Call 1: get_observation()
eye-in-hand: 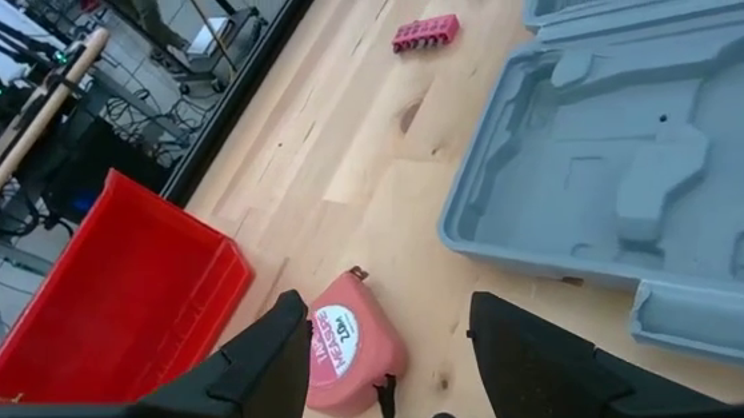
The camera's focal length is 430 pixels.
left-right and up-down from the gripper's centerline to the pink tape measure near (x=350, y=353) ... Left by 0.5 inches, down by 2.3 inches
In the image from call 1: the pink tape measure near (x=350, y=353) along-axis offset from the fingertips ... 2.8 inches
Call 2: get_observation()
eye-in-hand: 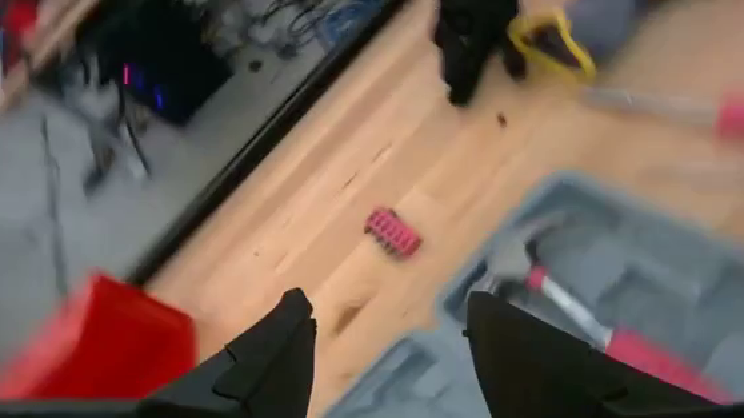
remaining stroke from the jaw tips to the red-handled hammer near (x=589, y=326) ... 3.9 inches
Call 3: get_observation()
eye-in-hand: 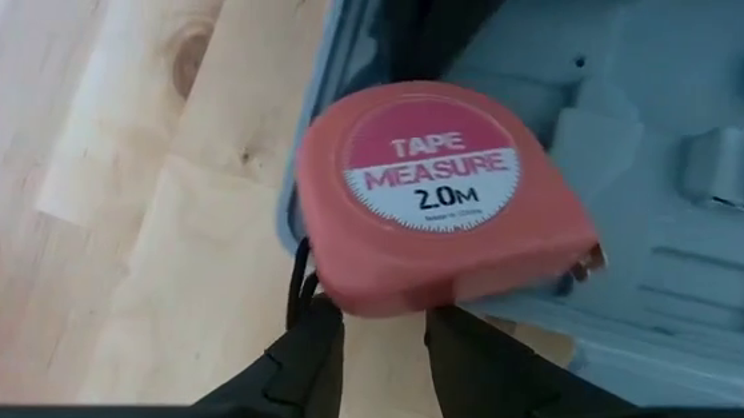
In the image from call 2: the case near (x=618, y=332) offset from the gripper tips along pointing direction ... 3.6 inches
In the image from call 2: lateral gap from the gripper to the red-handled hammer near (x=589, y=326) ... Right by 4.4 inches
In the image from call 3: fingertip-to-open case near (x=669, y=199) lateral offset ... Right by 3.1 inches
